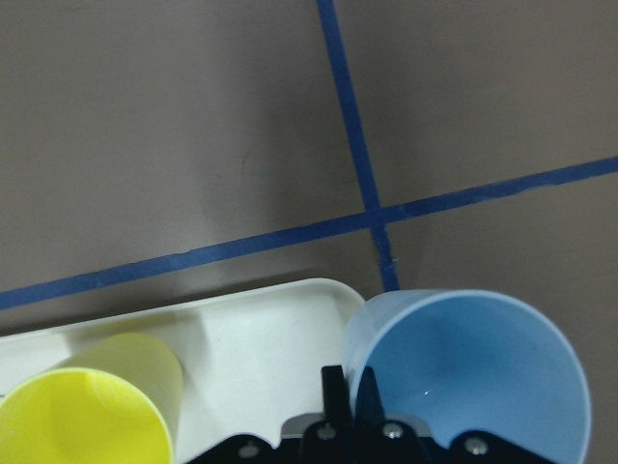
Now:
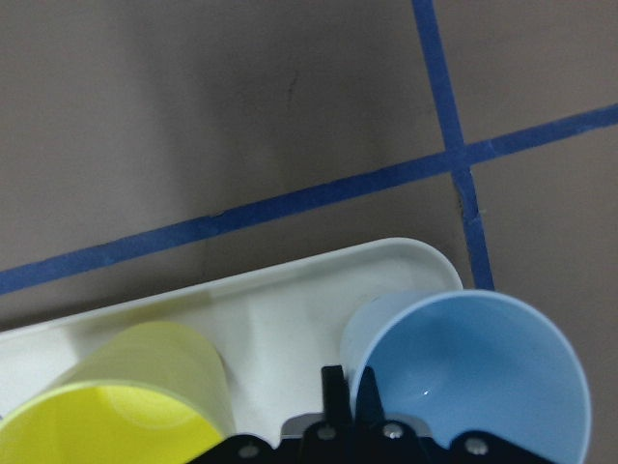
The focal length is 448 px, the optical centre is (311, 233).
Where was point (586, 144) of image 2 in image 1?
[482, 210]
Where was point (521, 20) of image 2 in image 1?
[428, 114]
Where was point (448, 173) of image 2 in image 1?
[367, 229]
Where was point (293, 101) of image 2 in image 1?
[247, 170]
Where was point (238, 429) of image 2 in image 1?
[187, 426]
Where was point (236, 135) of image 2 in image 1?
[202, 194]
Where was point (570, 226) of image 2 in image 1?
[469, 275]
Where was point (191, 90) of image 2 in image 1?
[170, 160]
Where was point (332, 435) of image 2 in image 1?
on the gripper
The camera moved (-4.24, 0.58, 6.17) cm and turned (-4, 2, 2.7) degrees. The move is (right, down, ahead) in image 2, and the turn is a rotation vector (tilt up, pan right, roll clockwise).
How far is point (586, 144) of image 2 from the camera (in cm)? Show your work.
Same point in image 1: (482, 210)
Lens distortion: small
Corrected for the turn = (482, 210) rotated by (4, -2, -2.7) degrees = (463, 171)
Disparity in x = 463 - 586 = -123 px
Pixels from centre = 463 - 311 = 152 px
Depth = (focal length · move right - pixels from centre · move ahead) / disparity = (448 · (-4.24) - 152 · 6.17) / (-123) = (-1899.52 - 937.84) / (-123) = -2837.36 / (-123) = 23.1 cm
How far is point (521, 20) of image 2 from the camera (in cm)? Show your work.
Same point in image 1: (428, 114)
Lens distortion: small
Corrected for the turn = (428, 114) rotated by (4, -2, -2.7) degrees = (407, 76)
Disparity in x = 407 - 521 = -114 px
Pixels from centre = 407 - 311 = 96 px
Depth = (focal length · move right - pixels from centre · move ahead) / disparity = (448 · (-4.24) - 96 · 6.17) / (-114) = (-1899.52 - 592.32) / (-114) = -2491.84 / (-114) = 21.9 cm
